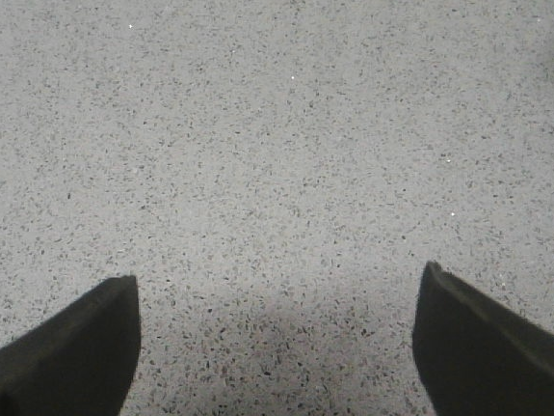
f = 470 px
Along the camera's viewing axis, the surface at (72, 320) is 3 inches out.
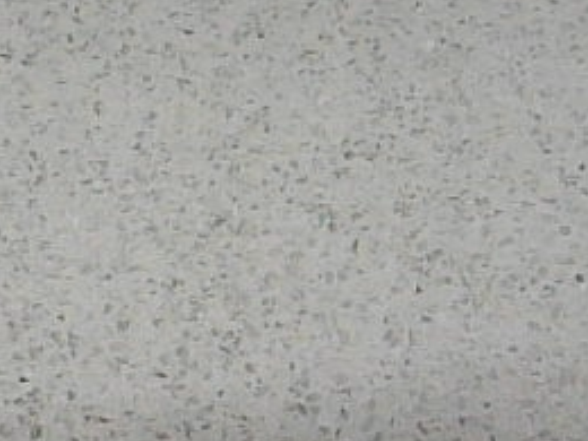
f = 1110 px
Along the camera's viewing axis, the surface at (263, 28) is 13 inches out.
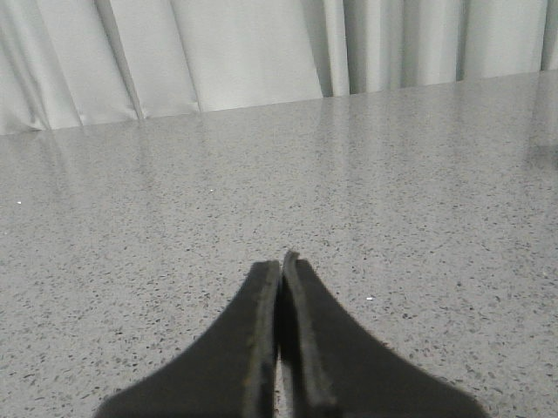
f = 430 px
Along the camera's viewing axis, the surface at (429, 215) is 12 inches out.
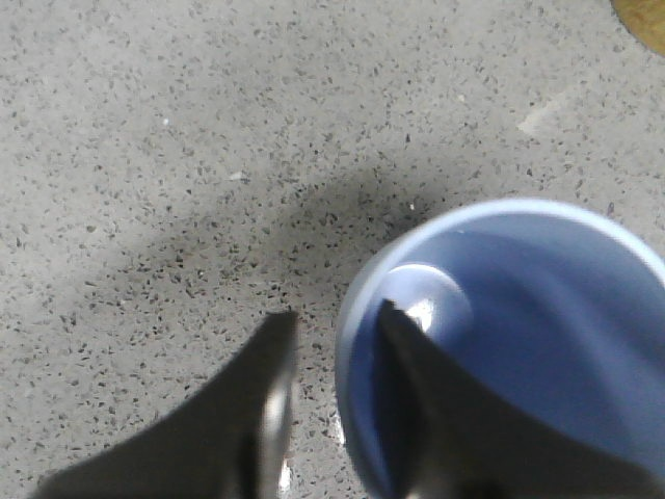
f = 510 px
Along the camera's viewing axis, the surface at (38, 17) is 8 inches out.
